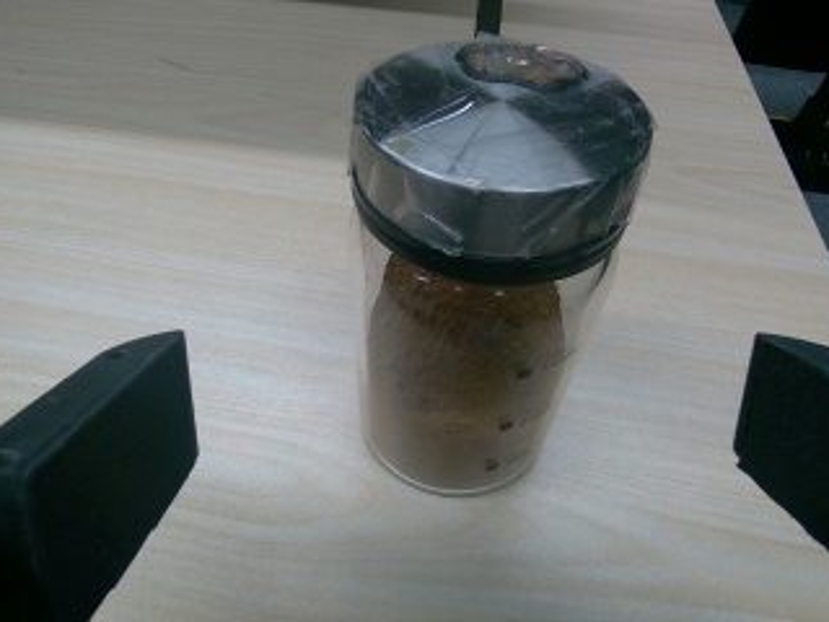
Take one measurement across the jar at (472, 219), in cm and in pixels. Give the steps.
Physical size: about 12.2 cm
Edges: (396, 472), (525, 45)
Size in pixels = sqrt((525 - 396)^2 + (472 - 45)^2) = 446 px
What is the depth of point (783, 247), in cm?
26.3
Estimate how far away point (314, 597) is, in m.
0.157
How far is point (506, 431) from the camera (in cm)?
14.8
